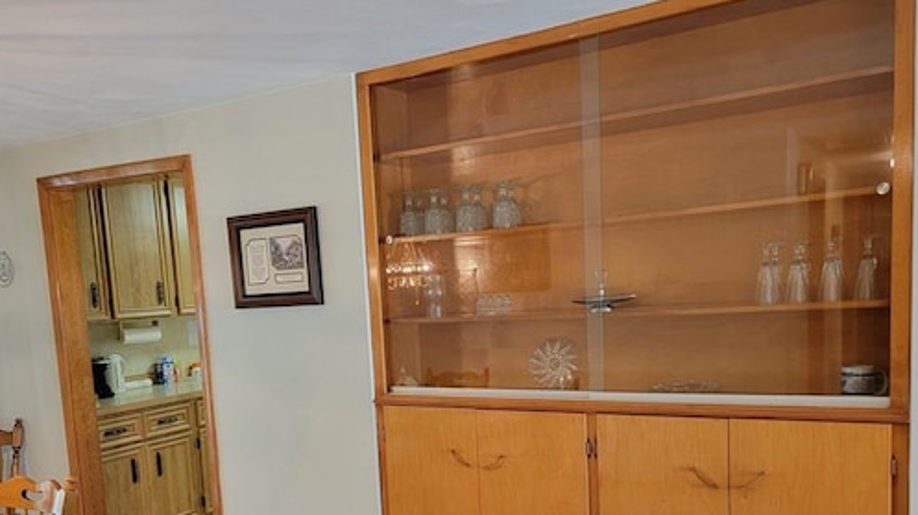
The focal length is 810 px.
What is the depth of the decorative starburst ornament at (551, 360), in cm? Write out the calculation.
Edge pixels: (554, 338), (554, 389)
Real size ≈ 18.5 cm
Size in pixels = 389 - 338 = 51 px
Distance = focal length × real size / size in pixels = 810 × 18.5 / 51 = 293.8 cm
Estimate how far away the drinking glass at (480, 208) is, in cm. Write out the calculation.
Edge pixels: (478, 186), (480, 230)
Real size ≈ 16.9 cm
Size in pixels = √((480 - 478)² + (230 - 186)²) = 44 px
Distance = focal length × real size / size in pixels = 810 × 16.9 / 44 = 311.1 cm
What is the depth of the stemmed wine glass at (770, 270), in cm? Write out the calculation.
Edge pixels: (769, 242), (768, 305)
Real size ≈ 19.6 cm
Size in pixels = √((769 - 768)² + (305 - 242)²) = 63 px
Distance = focal length × real size / size in pixels = 810 × 19.6 / 63 = 252.0 cm
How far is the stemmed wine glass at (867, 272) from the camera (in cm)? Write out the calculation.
Edge pixels: (868, 236), (867, 301)
Real size ≈ 18.6 cm
Size in pixels = √((868 - 867)² + (301 - 236)²) = 65 px
Distance = focal length × real size / size in pixels = 810 × 18.6 / 65 = 231.8 cm
